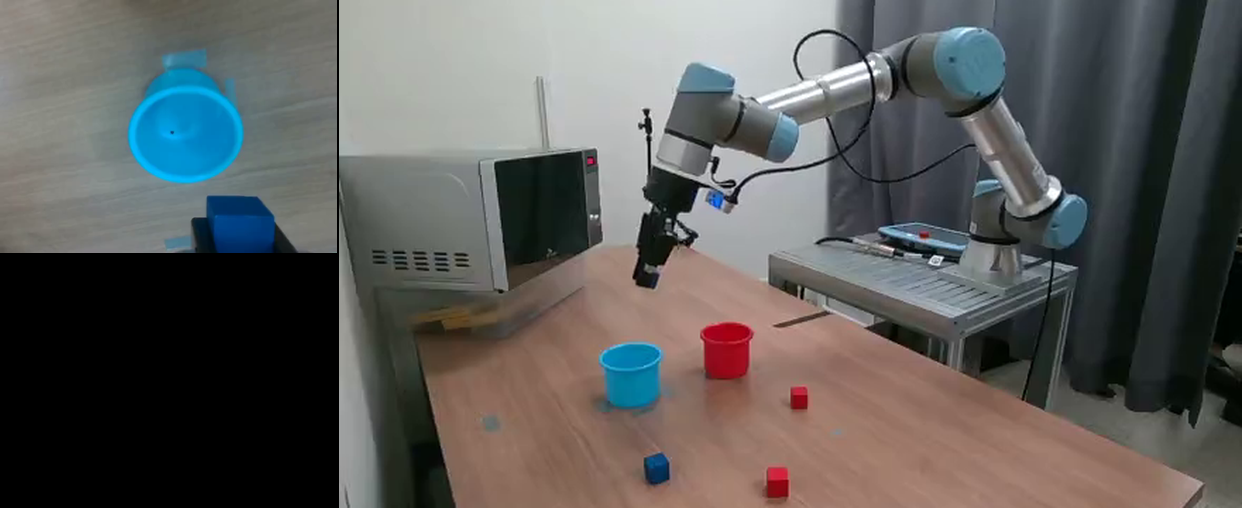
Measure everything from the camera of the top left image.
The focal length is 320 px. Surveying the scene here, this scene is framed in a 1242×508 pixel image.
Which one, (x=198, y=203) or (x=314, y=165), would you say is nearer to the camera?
(x=314, y=165)

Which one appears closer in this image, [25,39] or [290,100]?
[25,39]

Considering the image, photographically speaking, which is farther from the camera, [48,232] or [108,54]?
[48,232]

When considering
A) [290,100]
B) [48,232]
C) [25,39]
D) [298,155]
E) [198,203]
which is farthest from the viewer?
[48,232]

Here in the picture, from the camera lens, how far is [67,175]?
1.289 ft

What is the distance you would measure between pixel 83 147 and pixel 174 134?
0.11m

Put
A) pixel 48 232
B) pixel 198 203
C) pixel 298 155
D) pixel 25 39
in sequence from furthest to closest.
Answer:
pixel 48 232
pixel 198 203
pixel 298 155
pixel 25 39

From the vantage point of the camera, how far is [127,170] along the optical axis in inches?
15.28

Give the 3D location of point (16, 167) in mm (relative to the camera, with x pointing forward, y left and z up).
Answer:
(387, 180, -47)

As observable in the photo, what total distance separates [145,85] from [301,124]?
0.18m

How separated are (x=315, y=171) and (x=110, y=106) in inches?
9.91

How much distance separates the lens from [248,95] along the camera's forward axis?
1.116ft

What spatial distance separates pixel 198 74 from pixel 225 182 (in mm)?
150

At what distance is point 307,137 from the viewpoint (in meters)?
0.36

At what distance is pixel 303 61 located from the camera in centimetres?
32.3

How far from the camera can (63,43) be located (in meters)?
0.32

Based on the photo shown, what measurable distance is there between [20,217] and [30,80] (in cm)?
19.7

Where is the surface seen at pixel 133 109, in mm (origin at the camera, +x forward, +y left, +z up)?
(349, 38, 20)

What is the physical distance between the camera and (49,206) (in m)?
0.42

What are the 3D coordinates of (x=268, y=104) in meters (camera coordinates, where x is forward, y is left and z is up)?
(0.345, -0.107, 0.024)

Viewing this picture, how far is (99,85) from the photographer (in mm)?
337

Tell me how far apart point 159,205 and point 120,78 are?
0.577 feet

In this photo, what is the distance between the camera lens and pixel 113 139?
368mm
